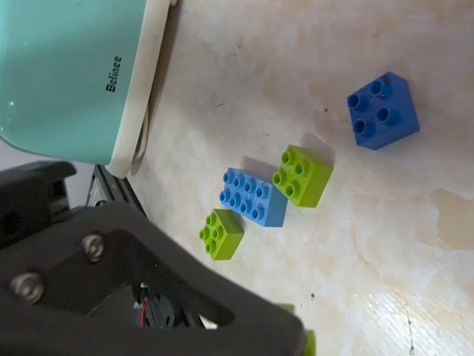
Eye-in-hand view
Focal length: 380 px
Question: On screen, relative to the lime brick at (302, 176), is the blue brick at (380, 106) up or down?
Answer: Up.

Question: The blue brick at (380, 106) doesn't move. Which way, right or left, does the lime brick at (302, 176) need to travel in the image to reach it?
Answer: Right.

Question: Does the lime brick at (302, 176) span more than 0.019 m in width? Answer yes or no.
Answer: Yes.

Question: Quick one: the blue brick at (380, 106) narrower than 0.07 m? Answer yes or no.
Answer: Yes.

